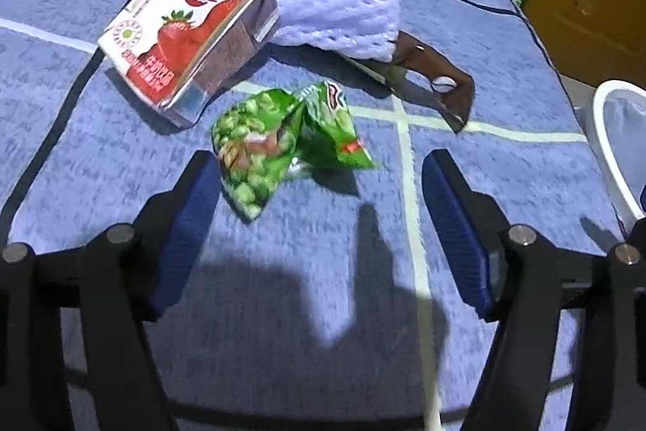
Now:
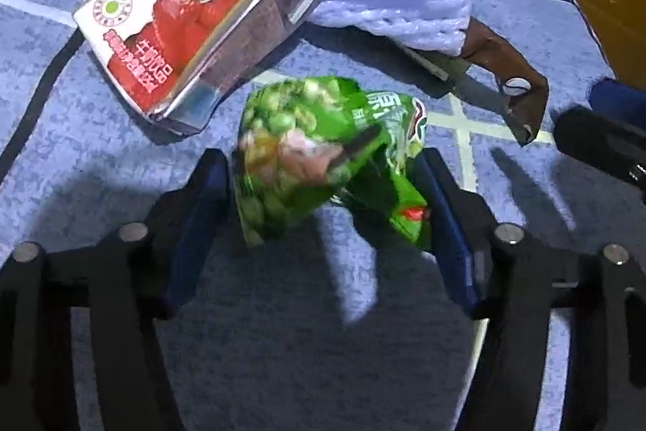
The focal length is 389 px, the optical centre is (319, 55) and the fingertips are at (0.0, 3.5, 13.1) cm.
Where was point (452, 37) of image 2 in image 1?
[383, 47]
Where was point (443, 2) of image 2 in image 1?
[373, 21]
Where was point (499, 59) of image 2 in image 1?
[425, 62]
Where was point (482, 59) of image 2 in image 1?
[413, 64]
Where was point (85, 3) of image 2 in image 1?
[106, 31]
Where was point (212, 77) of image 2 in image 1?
[202, 81]
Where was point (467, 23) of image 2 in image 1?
[396, 35]
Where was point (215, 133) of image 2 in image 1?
[206, 126]
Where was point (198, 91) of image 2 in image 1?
[191, 91]
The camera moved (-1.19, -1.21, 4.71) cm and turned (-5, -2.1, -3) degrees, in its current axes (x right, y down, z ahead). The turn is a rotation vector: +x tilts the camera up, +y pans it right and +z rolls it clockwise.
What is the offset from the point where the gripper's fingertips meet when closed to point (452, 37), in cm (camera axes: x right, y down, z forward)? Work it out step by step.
In image 1: (383, 47)
Lens distortion: too large to triangulate
Depth ≈ 14.5 cm
Right of the camera ≈ 5.2 cm
Down from the camera ≈ -0.7 cm
Offset = (right, down, depth) − fingertips = (5.2, -0.7, 14.5) − (0.0, 3.5, 13.1) = (5.2, -4.2, 1.4) cm
Would closing now pinch that exact spot? no
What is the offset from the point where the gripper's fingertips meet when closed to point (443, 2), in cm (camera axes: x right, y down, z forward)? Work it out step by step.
In image 1: (373, 21)
Lens distortion: too large to triangulate
Depth ≈ 14.1 cm
Right of the camera ≈ 4.7 cm
Down from the camera ≈ -2.0 cm
Offset = (right, down, depth) − fingertips = (4.7, -2.0, 14.1) − (0.0, 3.5, 13.1) = (4.7, -5.5, 1.0) cm
Would closing now pinch that exact spot? no
